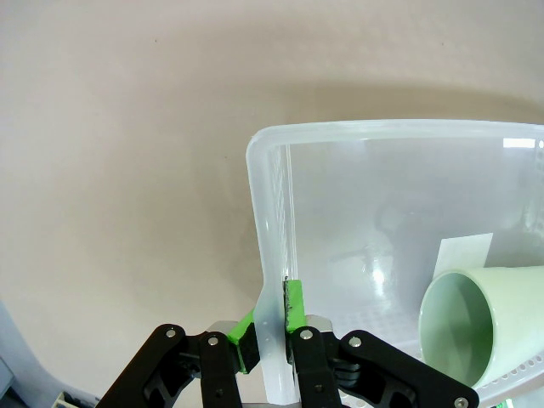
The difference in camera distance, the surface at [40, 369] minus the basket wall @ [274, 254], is 9.5 inches.
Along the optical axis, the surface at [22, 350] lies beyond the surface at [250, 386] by 2.5 inches.
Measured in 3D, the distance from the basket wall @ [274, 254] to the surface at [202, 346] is 1.8 inches.
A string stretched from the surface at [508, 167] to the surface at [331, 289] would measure 6.5 inches.
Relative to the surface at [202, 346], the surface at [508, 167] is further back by 2.9 inches.
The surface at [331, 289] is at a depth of 9.0 inches.
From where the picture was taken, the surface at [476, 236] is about 7.8 inches away.
